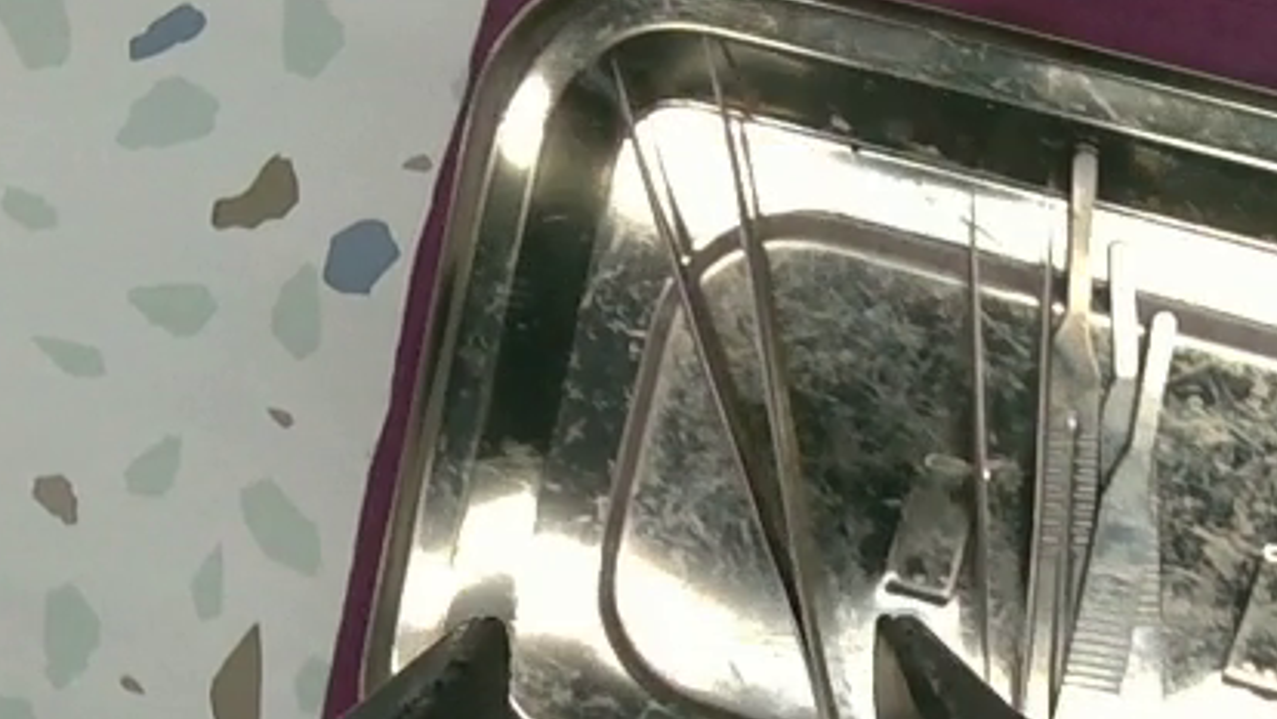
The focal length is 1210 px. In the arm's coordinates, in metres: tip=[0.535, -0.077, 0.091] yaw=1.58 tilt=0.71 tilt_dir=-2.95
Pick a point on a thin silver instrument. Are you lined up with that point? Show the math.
Thin silver instrument: at (763, 492)
Spot straight below the gripper: (768, 516)
Gap right in the image ≈ -0.001 m
Gap up in the image ≈ 0.004 m
Image right, in the arm's axes = (cos(yaw), sin(yaw)) = (cos(1.58), sin(1.58)) = (-0.009, 1.000)
Image up, in the arm's axes = (-sin(yaw), cos(yaw)) = (-1.000, -0.009)
Move = gap right × image right + gap up × image up = -0.001 × (-0.009, 1.000) + 0.004 × (-1.000, -0.009) = (-0.004, -0.001) m
Target = tip + move = (0.535, -0.077) + (-0.004, -0.001) = (0.531, -0.078) m
Distance to move = √((-0.004)² + (-0.001)²) = 0.004 m
Lined up (within 0.02 m)? 0.004 < 0.02, so yes
